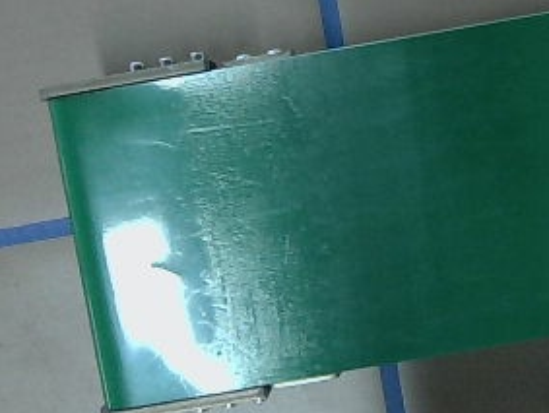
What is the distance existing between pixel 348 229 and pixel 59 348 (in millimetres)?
191

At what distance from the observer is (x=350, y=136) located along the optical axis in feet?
1.352

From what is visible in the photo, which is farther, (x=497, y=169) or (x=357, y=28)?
(x=357, y=28)

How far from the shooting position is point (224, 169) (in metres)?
0.420

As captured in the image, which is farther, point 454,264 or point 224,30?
point 224,30

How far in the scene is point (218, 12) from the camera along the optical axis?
486 millimetres

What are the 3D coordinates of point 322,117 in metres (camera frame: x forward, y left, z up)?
(0.413, -0.022, 0.041)

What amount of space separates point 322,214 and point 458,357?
131mm

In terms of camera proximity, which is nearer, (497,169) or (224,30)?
(497,169)

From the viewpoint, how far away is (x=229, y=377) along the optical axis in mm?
431

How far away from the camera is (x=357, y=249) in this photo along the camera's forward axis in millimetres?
418

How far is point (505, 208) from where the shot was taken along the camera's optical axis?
0.408m

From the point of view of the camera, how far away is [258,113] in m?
0.416

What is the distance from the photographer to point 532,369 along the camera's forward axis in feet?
1.591

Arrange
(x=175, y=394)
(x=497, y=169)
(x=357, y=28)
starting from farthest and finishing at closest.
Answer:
(x=357, y=28), (x=175, y=394), (x=497, y=169)

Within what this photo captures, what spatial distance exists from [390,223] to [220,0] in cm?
16.2

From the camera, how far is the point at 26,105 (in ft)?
1.650

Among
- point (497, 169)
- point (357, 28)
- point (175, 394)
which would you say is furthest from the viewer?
point (357, 28)

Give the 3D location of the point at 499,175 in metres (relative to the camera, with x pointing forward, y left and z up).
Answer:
(0.407, -0.104, 0.014)

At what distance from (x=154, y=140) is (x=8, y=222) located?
13.1 cm

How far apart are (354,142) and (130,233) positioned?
0.112 meters

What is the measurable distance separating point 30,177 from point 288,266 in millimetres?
168

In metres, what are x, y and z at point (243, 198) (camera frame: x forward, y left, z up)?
(0.421, 0.014, 0.004)
